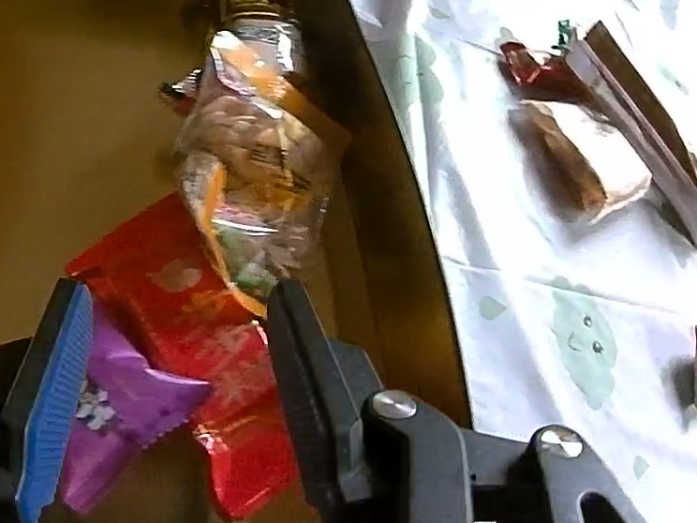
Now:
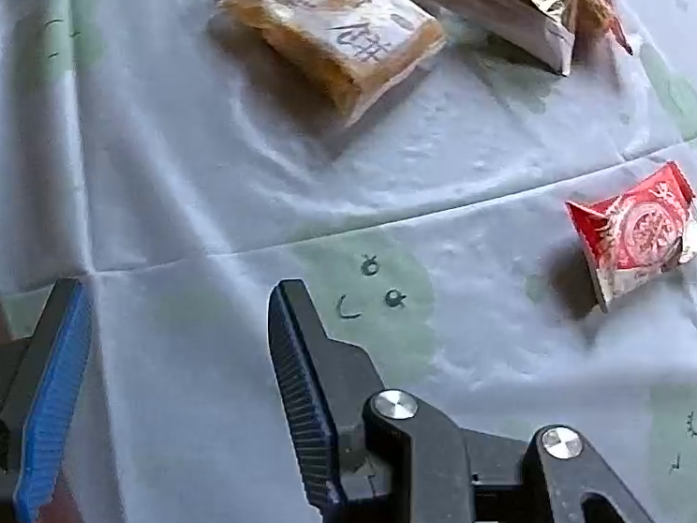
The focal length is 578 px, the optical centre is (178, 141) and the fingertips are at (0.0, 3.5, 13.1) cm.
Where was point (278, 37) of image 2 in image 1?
[561, 144]
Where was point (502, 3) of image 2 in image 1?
[685, 182]
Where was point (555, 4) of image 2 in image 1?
out of view
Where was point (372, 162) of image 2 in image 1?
[592, 254]
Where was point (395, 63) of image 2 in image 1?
[623, 194]
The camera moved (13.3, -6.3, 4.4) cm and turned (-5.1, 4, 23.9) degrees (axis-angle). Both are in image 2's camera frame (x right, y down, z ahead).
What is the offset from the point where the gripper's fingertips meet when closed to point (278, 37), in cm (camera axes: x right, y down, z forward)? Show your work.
Same point in image 1: (561, 144)
Lens distortion: too large to triangulate
Depth by eye ≈ 24.4 cm
Right of the camera = (x − centre x) × depth / focal length = (278 − 178) × 24.4 / 578 = 4.2 cm
Down from the camera = (y − centre y) × depth / focal length = (37 − 141) × 24.4 / 578 = -4.4 cm
From the fingertips = (right, down, depth) − fingertips = (4.2, -4.4, 24.4) − (0.0, 3.5, 13.1) = (4.2, -7.9, 11.3) cm
If I closed now, would that point be between the fingertips? no
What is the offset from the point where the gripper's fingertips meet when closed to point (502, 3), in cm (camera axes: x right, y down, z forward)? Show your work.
Same point in image 1: (685, 182)
Lens distortion: too large to triangulate
Depth by eye ≈ 23.9 cm
Right of the camera ≈ 15.5 cm
Down from the camera ≈ -6.6 cm
From the fingertips = (right, down, depth) − fingertips = (15.5, -6.6, 23.9) − (0.0, 3.5, 13.1) = (15.5, -10.1, 10.8) cm
If I closed now, would that point be between the fingertips? no
